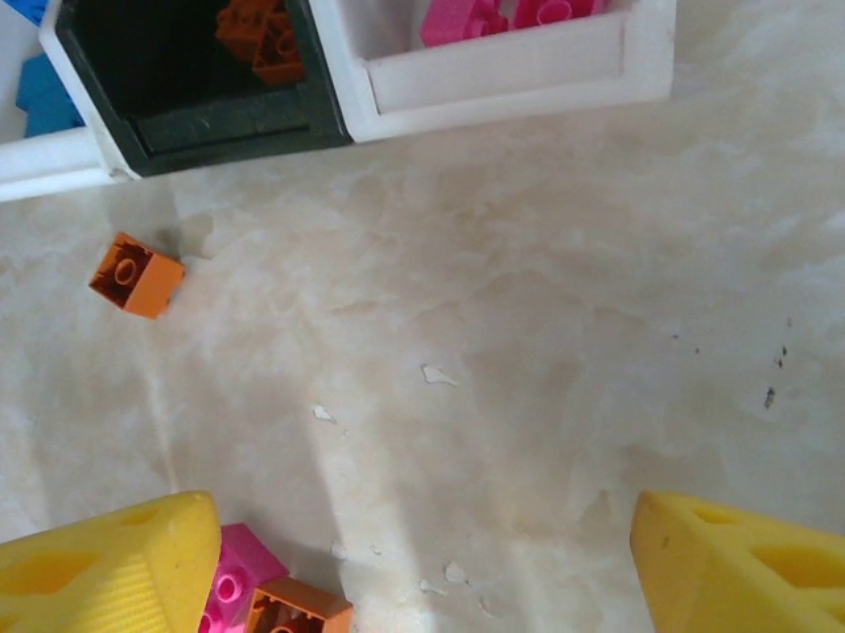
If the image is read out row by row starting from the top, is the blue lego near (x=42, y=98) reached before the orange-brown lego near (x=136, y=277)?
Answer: Yes
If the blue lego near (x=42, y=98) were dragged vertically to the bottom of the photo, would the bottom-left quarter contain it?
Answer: Yes
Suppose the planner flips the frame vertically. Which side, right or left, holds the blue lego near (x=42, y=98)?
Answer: Left
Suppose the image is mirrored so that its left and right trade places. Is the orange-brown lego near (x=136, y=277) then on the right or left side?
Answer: Right
